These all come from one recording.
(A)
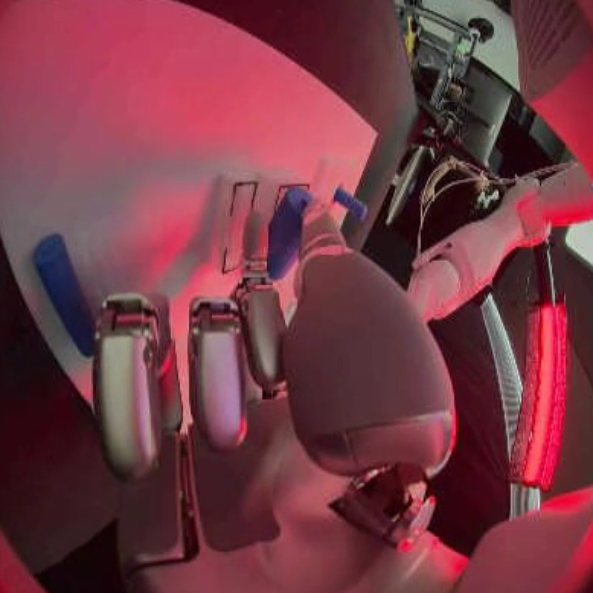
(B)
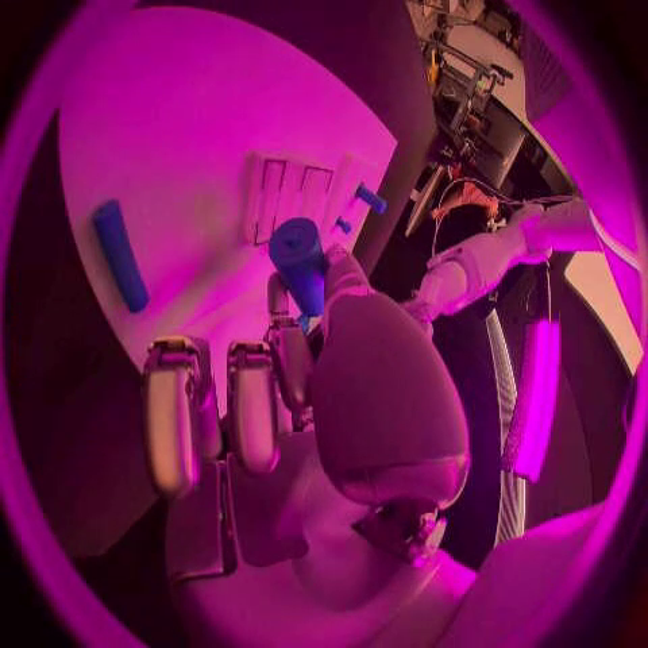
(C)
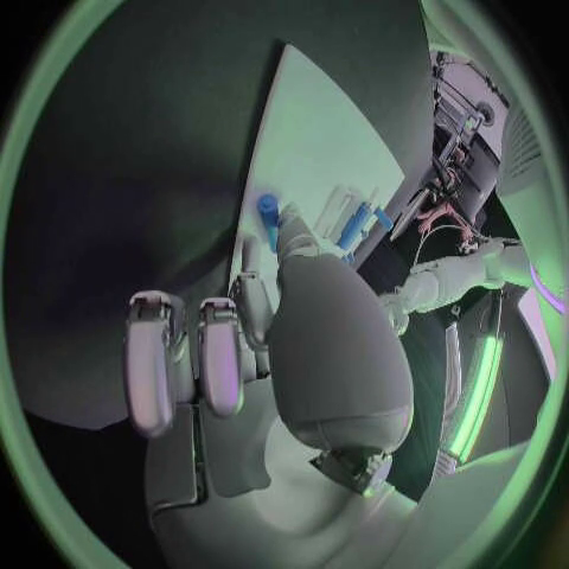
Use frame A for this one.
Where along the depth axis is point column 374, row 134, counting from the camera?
27.2 cm
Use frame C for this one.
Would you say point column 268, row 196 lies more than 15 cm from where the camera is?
no
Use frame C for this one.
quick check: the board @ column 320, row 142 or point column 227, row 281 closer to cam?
the board @ column 320, row 142
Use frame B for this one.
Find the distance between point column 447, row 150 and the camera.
45.5 cm
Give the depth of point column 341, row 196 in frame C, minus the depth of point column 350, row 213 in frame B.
-9.8 cm
